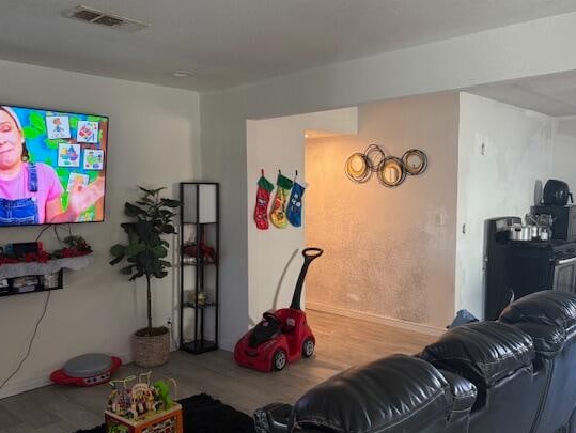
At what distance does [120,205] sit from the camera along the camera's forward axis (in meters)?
4.32

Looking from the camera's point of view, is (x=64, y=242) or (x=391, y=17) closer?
(x=391, y=17)

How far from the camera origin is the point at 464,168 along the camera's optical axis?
5006 mm

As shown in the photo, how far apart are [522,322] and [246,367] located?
8.88 ft

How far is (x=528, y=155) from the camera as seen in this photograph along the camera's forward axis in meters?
6.17

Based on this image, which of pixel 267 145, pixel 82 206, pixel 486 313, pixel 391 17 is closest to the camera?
pixel 391 17

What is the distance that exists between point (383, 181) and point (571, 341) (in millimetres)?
3663

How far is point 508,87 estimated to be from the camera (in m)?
4.53

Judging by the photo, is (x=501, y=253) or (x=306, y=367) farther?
(x=501, y=253)

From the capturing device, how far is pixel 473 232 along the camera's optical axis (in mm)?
5238

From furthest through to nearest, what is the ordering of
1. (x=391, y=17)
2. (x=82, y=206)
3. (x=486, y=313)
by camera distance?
(x=486, y=313), (x=82, y=206), (x=391, y=17)

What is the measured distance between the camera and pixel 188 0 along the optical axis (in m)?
2.46

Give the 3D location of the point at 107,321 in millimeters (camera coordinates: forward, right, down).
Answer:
(4308, -1494, 866)

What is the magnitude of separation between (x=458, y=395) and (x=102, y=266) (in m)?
3.49

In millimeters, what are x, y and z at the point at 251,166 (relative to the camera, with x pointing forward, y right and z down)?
(4546, -315, -435)

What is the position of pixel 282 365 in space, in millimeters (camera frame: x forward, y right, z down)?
(4257, -44, 1211)

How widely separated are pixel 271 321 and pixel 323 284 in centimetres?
202

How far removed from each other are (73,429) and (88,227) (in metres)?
1.53

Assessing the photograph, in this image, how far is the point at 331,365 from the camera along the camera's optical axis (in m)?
4.40

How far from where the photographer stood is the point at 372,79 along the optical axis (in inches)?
137

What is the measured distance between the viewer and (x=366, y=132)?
5.68 metres

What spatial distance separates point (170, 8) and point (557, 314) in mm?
2196

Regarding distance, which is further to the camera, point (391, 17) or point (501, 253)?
point (501, 253)
